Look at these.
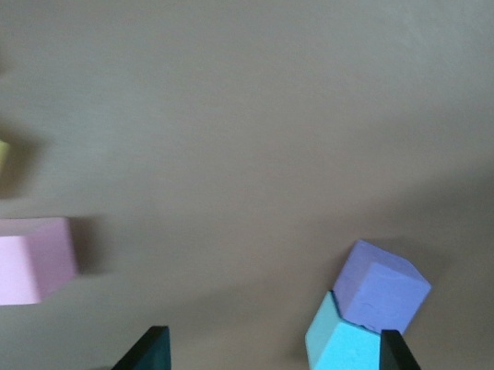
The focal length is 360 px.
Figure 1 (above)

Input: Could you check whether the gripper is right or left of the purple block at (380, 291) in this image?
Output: Left.
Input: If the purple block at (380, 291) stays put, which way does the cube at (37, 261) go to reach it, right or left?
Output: Right.
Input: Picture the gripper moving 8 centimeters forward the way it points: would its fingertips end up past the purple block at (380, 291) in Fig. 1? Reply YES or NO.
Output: NO.
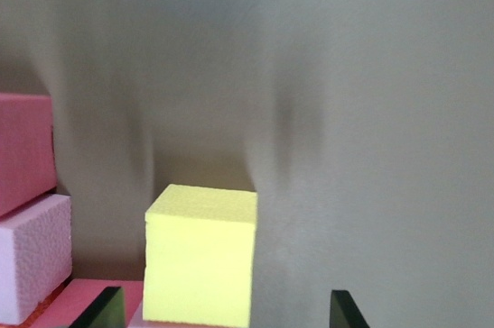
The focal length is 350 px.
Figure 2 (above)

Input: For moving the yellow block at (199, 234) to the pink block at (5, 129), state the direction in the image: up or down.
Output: Up.
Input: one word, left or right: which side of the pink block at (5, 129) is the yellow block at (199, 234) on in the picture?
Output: Right.
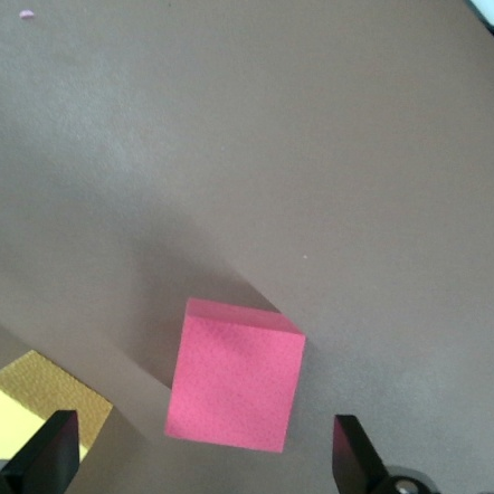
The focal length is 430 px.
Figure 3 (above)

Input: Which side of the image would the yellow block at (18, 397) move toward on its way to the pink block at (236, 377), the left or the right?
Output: Right.
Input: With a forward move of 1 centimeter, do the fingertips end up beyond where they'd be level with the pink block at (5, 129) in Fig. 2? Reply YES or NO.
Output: NO.
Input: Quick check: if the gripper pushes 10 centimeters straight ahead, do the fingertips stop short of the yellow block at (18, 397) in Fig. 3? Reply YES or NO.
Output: NO.
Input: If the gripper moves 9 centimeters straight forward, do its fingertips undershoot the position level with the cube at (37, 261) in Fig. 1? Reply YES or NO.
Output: YES.
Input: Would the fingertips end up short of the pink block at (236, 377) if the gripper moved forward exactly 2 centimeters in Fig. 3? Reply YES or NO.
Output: YES.
